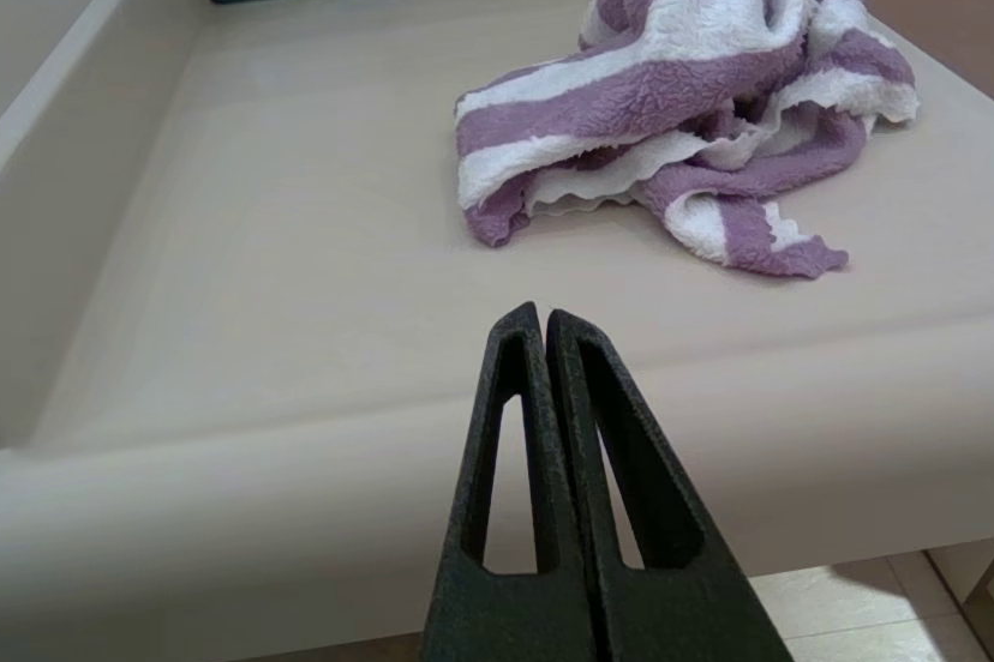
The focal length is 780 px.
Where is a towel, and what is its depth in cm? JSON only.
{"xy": [682, 96], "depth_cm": 26.3}
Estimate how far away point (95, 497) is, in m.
0.21
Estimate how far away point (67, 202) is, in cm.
27.5
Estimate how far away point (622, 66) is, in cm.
26.6
